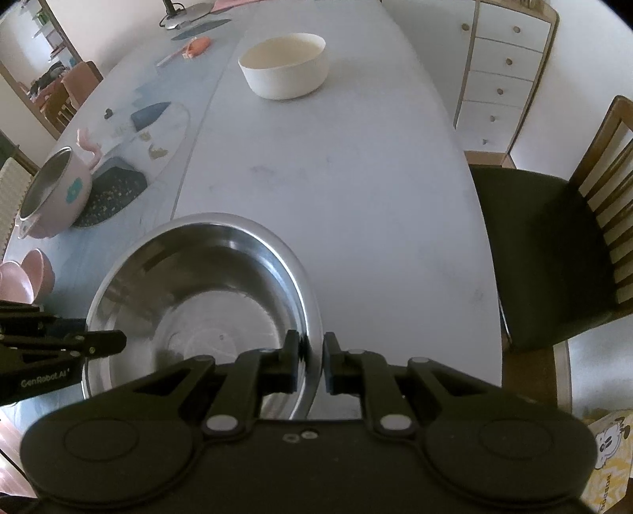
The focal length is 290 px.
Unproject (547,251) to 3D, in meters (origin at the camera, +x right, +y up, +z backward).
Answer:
(0.533, 0.041, -0.507)

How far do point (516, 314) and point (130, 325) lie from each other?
0.61m

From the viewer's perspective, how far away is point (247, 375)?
80 mm

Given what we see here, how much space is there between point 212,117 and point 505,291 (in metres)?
0.59

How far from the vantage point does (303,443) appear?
5.1 centimetres

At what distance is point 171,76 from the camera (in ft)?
1.44

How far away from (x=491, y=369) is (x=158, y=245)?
0.26 m

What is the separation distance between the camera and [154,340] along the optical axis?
19.5cm

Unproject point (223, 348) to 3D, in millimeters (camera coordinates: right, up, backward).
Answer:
(-59, -53, -187)

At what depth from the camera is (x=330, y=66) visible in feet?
1.16

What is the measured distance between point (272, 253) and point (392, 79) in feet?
1.04

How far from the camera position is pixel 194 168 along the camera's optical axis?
0.31m

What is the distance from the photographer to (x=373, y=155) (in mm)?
272

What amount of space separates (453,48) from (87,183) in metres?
1.00

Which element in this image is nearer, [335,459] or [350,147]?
[335,459]

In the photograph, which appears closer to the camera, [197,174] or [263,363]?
[263,363]

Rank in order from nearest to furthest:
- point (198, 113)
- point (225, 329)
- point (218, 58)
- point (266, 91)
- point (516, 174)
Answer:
point (225, 329) → point (266, 91) → point (198, 113) → point (218, 58) → point (516, 174)

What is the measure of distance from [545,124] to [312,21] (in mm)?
902

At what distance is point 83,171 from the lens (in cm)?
29.8

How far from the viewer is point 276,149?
0.29 m

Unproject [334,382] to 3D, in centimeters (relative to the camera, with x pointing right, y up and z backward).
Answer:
(0.8, -3.7, -9.3)

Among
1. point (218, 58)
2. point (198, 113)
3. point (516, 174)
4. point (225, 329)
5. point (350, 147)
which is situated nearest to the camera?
point (225, 329)
